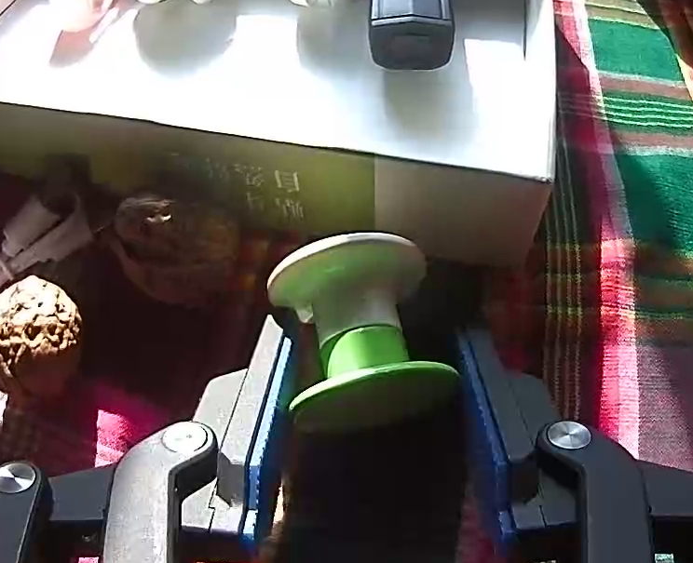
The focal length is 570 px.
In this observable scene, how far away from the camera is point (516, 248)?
0.434 feet

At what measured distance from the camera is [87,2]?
19.5cm

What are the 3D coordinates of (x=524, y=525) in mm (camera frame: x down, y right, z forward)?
(34, 24, 72)

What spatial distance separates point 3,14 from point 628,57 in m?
0.276

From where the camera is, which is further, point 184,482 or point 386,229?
point 386,229

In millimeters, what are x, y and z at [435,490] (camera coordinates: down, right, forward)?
(45, 18, 117)

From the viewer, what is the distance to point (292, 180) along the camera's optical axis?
0.128 metres

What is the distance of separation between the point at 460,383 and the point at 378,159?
4.8cm

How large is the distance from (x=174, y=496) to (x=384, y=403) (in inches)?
1.71

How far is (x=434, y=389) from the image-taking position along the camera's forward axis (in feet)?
0.343

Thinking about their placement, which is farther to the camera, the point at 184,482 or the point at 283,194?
the point at 283,194

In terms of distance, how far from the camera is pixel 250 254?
0.484ft

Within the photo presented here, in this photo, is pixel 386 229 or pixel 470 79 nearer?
pixel 386 229

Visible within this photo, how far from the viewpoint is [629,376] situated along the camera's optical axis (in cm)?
12.5

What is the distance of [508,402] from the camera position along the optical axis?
0.295ft

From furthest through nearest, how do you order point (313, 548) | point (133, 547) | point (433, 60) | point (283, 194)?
point (433, 60)
point (283, 194)
point (313, 548)
point (133, 547)

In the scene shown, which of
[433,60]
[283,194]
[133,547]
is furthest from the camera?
[433,60]

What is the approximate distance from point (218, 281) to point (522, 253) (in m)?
0.073

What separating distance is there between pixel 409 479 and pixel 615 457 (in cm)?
5.2

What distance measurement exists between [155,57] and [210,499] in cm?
16.5

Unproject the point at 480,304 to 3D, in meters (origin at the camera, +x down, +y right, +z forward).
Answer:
(0.006, 0.032, 0.137)

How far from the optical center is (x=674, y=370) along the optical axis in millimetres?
125

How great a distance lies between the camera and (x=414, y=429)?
0.124 metres
